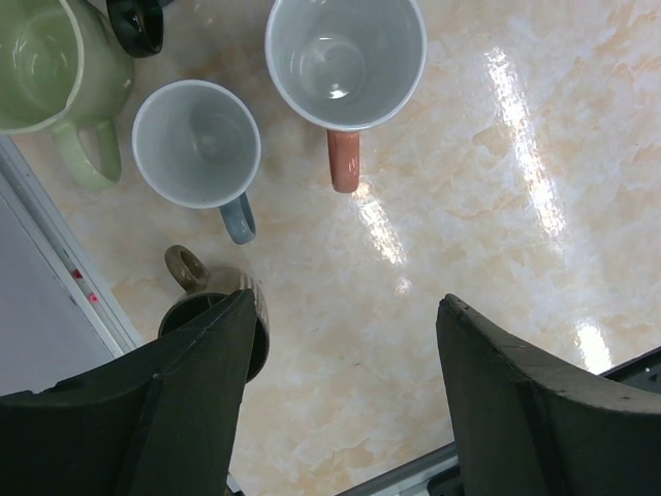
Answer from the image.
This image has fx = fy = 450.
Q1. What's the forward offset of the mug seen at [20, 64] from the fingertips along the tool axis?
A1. 20.7 centimetres ahead.

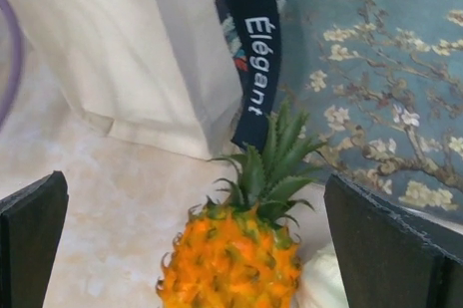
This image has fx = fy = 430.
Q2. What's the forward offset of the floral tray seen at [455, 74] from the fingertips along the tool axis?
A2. 22.9 centimetres ahead.

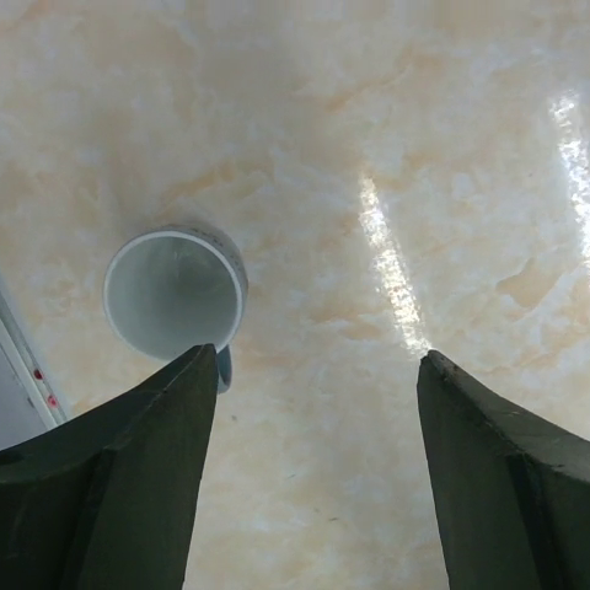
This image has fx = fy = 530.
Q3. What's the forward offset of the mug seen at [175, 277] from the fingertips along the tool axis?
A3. 14.2 centimetres ahead.

